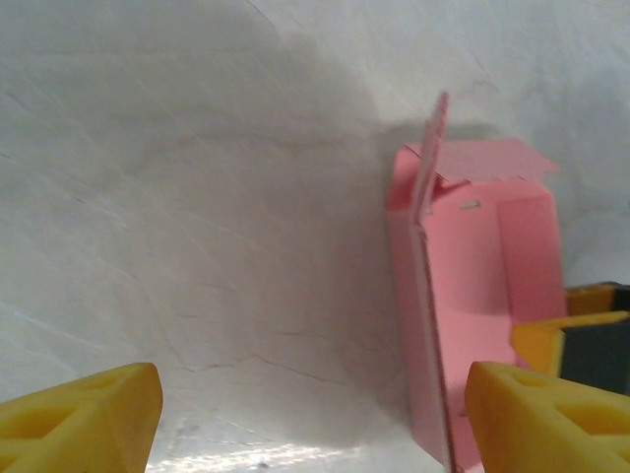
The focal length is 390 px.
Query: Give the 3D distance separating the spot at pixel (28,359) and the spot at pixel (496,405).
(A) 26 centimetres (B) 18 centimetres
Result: B
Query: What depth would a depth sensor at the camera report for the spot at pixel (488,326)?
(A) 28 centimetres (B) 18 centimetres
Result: A
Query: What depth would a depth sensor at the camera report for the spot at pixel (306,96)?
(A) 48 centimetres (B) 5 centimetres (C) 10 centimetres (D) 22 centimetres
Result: D
